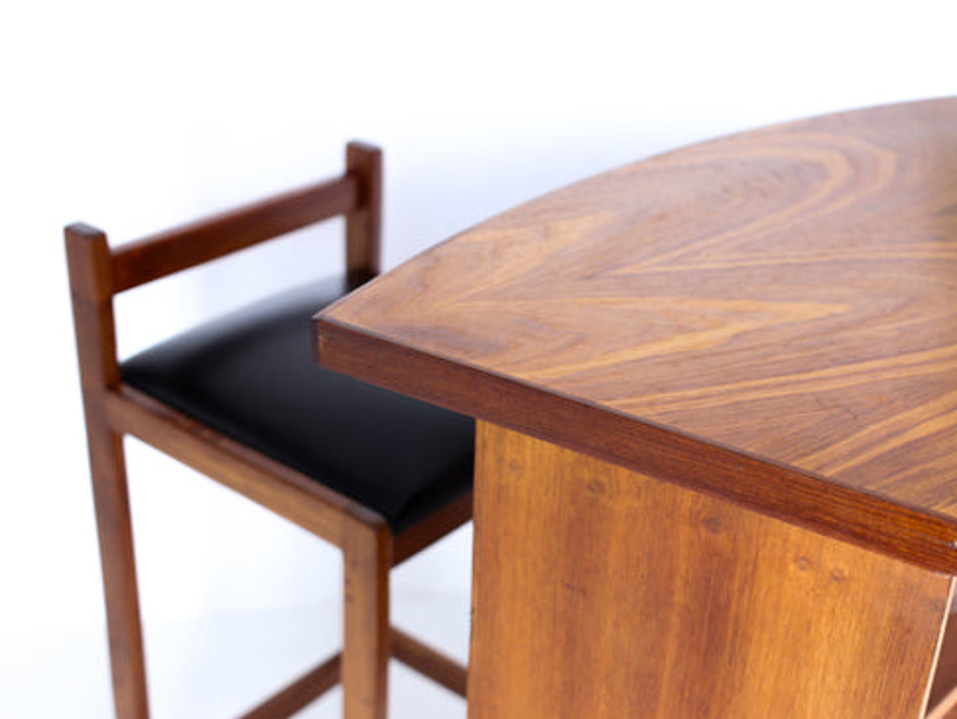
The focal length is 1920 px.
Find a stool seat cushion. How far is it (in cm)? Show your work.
Location: (312, 408)
Opposite edges: (166, 341), (469, 487)
Span in pixels = √((469 - 166)² + (487 - 341)²) = 336 px
True span ≈ 32.4 cm
Distance = focal length × true span / span in pixels = 1920 × 32.4 / 336 = 185.1 cm
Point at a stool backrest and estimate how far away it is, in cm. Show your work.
Location: (211, 245)
Opposite edges: (73, 304), (381, 186)
Span in pixels = √((381 - 73)² + (304 - 186)²) = 330 px
True span ≈ 33.0 cm
Distance = focal length × true span / span in pixels = 1920 × 33.0 / 330 = 192.0 cm
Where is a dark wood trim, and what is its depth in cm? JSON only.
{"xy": [648, 452], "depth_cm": 136.8}
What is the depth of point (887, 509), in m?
1.303
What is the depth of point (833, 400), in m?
1.396
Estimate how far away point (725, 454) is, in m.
1.343
